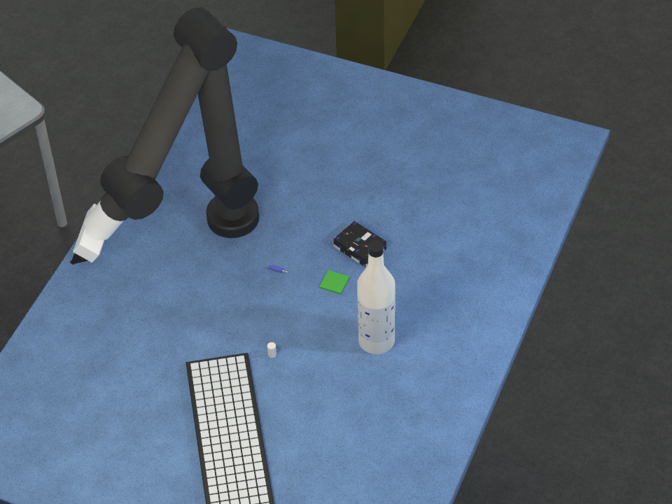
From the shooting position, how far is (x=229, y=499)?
3.240 m

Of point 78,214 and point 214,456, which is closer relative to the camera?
point 214,456

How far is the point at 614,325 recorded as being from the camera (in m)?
4.604

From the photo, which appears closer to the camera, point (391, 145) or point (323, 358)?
point (323, 358)

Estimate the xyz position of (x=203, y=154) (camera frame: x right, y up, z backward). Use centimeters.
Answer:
(-30.6, 22.5, -386.2)

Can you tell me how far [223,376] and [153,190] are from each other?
421 millimetres

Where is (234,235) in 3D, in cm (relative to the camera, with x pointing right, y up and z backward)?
(-22.3, 3.6, -368.2)

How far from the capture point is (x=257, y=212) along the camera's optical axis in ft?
12.137

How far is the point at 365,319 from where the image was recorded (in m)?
3.399

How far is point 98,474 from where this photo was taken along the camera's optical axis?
10.831 ft

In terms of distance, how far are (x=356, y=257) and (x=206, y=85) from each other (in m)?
0.535

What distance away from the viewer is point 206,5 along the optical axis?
5.505m

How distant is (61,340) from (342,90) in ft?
3.104

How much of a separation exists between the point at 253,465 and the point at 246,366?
0.242 metres

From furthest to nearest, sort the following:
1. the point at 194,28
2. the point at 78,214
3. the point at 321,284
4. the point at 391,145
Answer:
the point at 78,214
the point at 391,145
the point at 321,284
the point at 194,28

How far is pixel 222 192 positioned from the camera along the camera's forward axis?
3582mm

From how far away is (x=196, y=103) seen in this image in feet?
13.025
